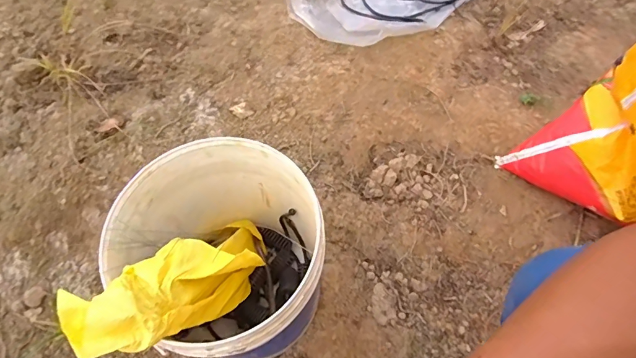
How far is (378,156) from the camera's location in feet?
2.78

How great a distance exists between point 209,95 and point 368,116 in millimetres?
356

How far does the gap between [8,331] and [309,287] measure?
0.58m

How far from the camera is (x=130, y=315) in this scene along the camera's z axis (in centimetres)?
36.2

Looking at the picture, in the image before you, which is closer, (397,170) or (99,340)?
(99,340)

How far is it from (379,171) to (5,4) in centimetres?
110.0

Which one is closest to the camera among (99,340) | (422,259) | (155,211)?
(99,340)

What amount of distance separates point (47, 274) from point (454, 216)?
29.47 inches

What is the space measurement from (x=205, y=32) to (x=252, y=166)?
61.7cm

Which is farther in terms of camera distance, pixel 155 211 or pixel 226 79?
pixel 226 79

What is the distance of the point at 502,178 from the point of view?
0.78m

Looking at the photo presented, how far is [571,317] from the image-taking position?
24.1 cm

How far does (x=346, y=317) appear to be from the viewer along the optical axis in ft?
2.24

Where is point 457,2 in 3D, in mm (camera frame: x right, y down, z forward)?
(345, -436, 1004)

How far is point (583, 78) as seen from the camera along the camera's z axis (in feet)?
2.95

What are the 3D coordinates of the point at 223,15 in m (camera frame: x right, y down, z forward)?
(-0.240, -0.417, 1.039)

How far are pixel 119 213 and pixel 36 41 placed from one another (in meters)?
0.80

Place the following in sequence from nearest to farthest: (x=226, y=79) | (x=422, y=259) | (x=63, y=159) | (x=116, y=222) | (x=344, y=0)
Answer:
(x=116, y=222) → (x=422, y=259) → (x=63, y=159) → (x=226, y=79) → (x=344, y=0)

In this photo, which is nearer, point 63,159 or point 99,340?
point 99,340

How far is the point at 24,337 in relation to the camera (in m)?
0.68

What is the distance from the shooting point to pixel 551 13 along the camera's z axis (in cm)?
99.6

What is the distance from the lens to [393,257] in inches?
28.96

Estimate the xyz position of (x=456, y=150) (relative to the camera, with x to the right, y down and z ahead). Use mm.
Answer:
(282, -58, 826)
